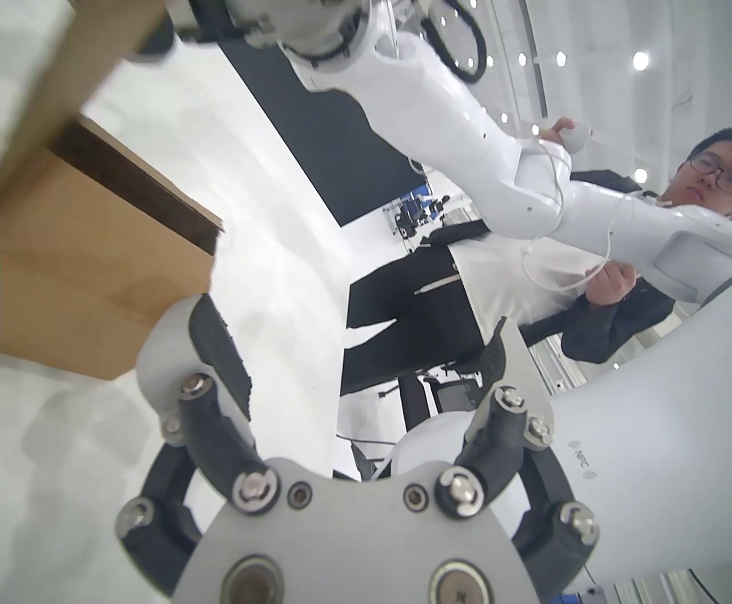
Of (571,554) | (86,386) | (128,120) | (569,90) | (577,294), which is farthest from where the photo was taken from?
(569,90)

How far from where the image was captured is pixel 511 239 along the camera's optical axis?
68.3 cm

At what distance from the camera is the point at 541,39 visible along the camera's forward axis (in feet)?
13.755

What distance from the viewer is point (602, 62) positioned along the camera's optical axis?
3.630 metres

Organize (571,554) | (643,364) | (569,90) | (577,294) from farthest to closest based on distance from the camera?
(569,90) → (577,294) → (643,364) → (571,554)

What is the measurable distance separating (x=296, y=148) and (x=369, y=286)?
599 mm

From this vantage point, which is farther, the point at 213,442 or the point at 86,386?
the point at 86,386

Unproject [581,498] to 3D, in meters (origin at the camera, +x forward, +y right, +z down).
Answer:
(0.254, 0.226, 0.193)

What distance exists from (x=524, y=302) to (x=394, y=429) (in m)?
1.832

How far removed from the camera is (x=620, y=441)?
261 millimetres

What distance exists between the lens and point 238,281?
0.281m

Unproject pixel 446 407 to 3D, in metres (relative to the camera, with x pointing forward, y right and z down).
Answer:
(1.879, 0.619, 0.702)

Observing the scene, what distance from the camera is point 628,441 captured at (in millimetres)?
257

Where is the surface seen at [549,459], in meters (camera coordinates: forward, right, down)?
(0.073, 0.054, 0.043)

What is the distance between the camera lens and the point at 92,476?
130mm

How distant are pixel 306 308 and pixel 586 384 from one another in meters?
0.388

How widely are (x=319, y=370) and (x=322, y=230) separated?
288mm

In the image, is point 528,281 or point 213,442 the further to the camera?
point 528,281

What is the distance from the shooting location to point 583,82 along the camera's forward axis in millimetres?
4038

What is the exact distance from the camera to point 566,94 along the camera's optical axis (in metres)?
4.409

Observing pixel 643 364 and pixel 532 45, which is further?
pixel 532 45

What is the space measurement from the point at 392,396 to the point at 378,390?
0.253 metres

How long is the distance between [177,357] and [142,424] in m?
0.129
